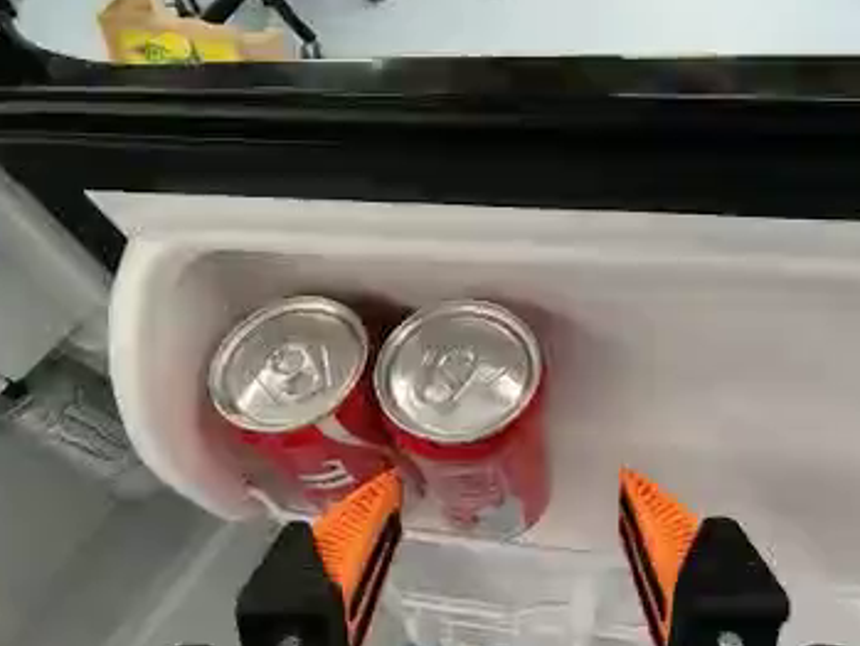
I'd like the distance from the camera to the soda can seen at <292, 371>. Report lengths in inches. Roughly 7.7 inches
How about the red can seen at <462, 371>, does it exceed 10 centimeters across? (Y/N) N
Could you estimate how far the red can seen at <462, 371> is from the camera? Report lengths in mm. Roughly 191 millimeters
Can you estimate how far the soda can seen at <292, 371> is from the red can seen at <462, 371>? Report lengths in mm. Roughly 57 millimeters
